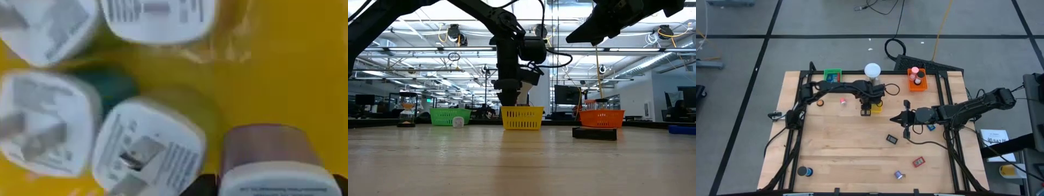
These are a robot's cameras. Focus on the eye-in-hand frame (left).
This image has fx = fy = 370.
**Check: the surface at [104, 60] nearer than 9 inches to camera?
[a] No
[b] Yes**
[b]

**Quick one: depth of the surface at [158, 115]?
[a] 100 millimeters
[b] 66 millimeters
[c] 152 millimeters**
[a]

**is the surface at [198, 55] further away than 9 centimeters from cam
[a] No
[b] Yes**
[b]

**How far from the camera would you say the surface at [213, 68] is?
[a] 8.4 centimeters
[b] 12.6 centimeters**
[b]

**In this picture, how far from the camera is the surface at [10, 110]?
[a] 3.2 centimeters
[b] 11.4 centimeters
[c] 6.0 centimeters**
[b]

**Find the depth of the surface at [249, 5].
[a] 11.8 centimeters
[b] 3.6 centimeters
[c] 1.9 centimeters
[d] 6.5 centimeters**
[a]

